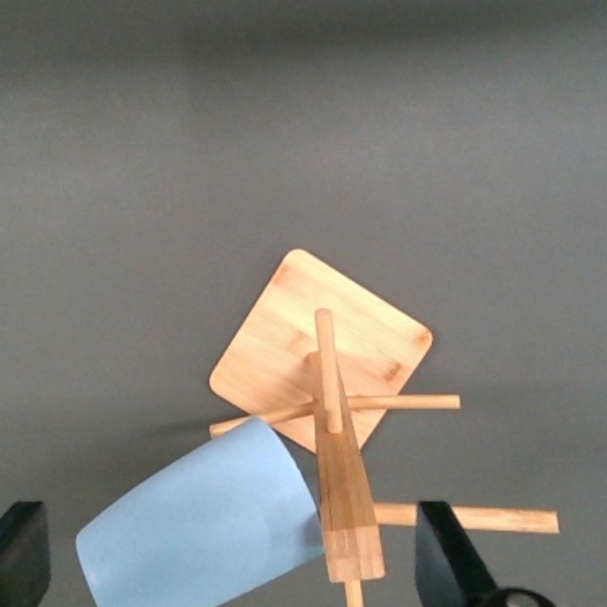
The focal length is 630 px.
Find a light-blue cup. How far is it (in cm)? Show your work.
Location: (221, 523)
Edge pixels: (90, 585), (302, 479)
Size in pixels = √((302 - 90)² + (585 - 479)²) = 237 px
Real size ≈ 10.6 cm
Distance = focal length × real size / size in pixels = 630 × 10.6 / 237 = 28.2 cm
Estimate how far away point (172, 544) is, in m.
0.28
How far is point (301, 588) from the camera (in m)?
0.65
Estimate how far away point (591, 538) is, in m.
0.62
